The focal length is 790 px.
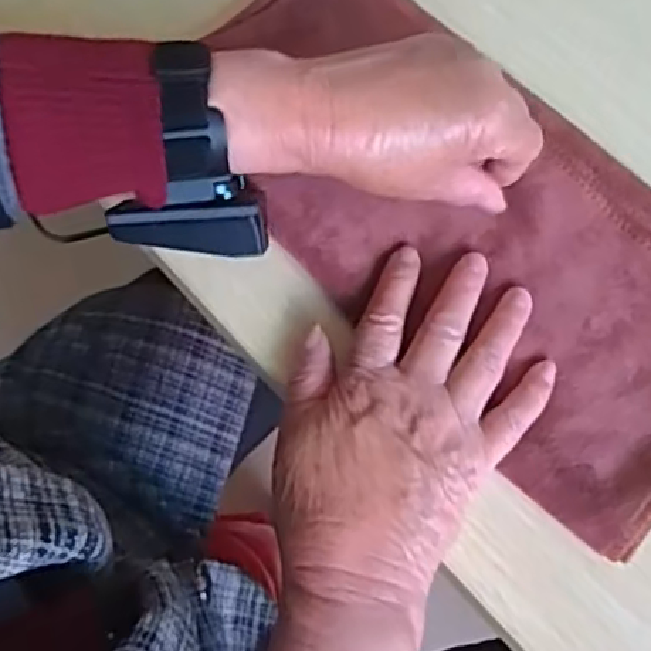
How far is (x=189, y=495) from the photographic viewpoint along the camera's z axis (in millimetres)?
543

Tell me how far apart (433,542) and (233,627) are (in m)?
0.197

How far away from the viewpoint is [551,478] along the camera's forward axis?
1.145ft

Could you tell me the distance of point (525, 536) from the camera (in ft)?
1.178

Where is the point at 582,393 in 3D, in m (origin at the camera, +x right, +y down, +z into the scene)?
(0.119, 0.031, 0.369)

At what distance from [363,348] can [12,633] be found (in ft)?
0.598

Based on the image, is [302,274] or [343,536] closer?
[343,536]

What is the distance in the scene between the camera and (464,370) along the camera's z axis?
0.355 meters

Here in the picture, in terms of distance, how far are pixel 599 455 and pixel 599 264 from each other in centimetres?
9.8

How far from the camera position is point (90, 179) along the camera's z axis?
1.074 ft

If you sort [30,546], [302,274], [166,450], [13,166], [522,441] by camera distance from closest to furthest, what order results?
[30,546], [13,166], [522,441], [302,274], [166,450]

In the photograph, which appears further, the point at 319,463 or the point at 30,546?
the point at 319,463

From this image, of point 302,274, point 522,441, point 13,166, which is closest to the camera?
point 13,166

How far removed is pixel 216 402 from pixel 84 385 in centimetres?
8.9

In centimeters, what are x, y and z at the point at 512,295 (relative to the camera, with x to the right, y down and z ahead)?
(9.0, -1.4, 37.8)

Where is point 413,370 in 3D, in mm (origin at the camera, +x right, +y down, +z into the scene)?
(39, 20, 353)

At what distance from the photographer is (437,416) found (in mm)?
343

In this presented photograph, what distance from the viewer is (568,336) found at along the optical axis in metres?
0.379

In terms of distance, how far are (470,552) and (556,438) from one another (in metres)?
0.063

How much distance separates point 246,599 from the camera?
1.587 feet

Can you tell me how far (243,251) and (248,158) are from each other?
52mm

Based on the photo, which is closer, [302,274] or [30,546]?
[30,546]

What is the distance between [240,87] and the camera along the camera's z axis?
0.319 meters
